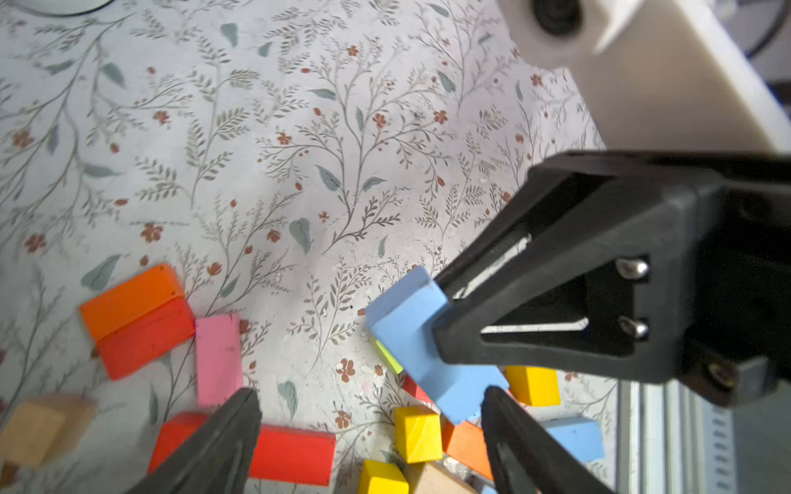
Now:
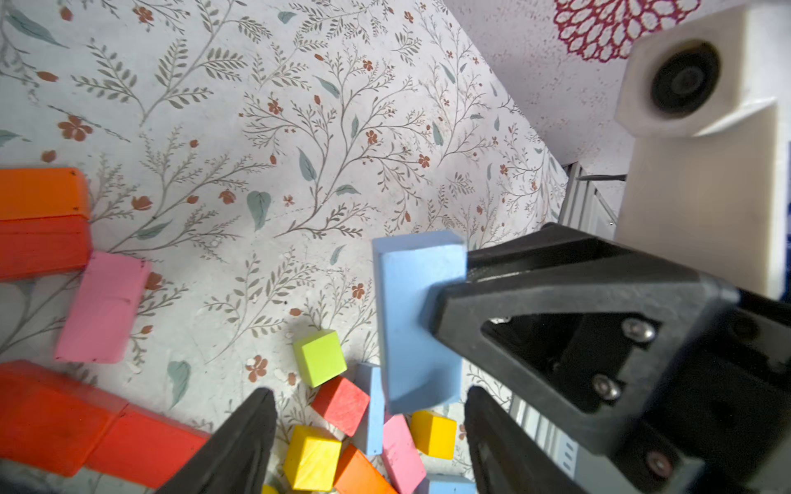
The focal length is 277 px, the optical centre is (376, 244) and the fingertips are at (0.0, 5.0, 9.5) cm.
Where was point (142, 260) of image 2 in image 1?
[230, 313]
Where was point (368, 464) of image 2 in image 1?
[473, 428]
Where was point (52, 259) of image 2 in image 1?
[173, 336]
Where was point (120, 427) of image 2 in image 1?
[259, 443]
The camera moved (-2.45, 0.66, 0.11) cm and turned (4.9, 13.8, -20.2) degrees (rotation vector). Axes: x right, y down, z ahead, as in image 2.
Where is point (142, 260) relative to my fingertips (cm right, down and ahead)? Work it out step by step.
Same point in image 1: (230, 313)
Lens distortion: small, but non-square pixels can throw off triangulation
Depth ≈ 17.6 cm
Right of the camera = (x - centre x) · depth / focal length = (142 - 376) · 17.6 / 277 = -14.9 cm
Down from the camera = (y - centre y) · depth / focal length = (260 - 244) · 17.6 / 277 = 1.0 cm
From the fingertips = (right, down, depth) - fingertips = (-14.9, 1.0, 17.6) - (0.0, 5.0, 9.5) = (-14.9, -4.0, 8.1) cm
If I closed now, would that point be between the fingertips? no
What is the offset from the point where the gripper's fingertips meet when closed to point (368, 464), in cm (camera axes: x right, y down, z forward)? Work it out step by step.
Same point in image 1: (473, 428)
Lens distortion: small, but non-square pixels can throw off triangulation
Depth ≈ 22.1 cm
Right of the camera ≈ -0.6 cm
Down from the camera ≈ 16.5 cm
From the fingertips = (right, down, depth) - fingertips = (-0.6, 16.5, 22.1) - (0.0, 5.0, 9.5) = (-0.6, 11.5, 12.6) cm
If I closed now, would that point be between the fingertips? no
